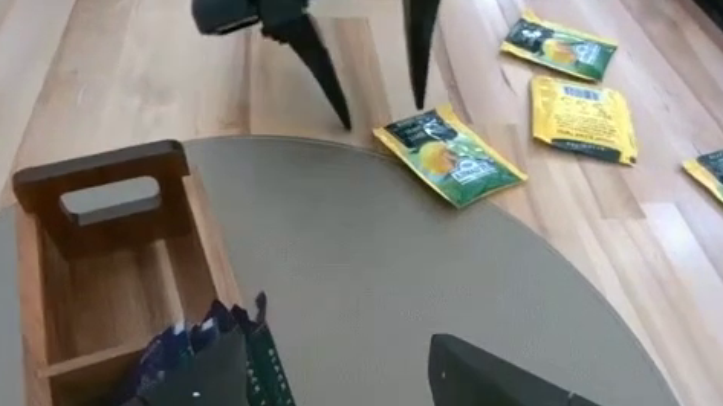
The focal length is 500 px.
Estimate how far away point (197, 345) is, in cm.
15.9
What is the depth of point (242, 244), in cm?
26.0
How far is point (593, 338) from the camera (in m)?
0.238
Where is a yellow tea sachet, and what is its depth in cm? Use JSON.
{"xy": [581, 115], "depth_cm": 32.8}
